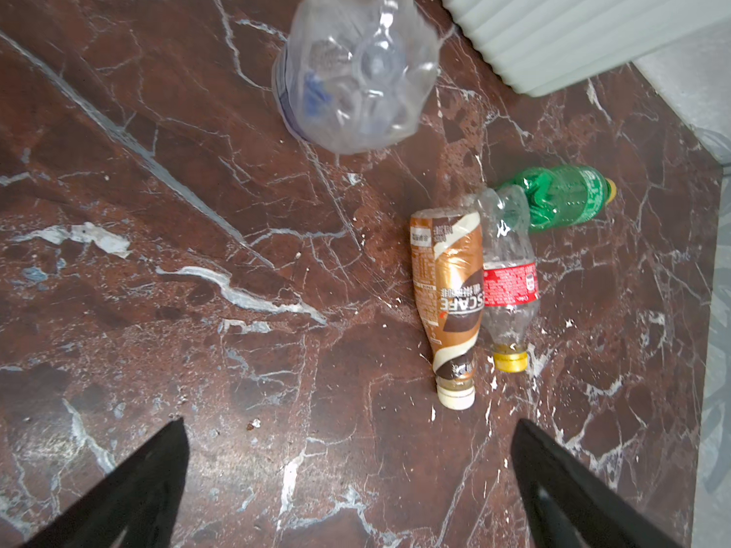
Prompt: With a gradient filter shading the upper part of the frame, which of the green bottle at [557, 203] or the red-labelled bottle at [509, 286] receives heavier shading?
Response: the green bottle

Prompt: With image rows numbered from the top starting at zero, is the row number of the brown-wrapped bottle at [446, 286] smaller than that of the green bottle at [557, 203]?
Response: no

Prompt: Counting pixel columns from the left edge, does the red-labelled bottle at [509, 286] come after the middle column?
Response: yes

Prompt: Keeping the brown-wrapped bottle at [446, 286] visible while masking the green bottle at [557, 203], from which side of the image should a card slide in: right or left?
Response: right

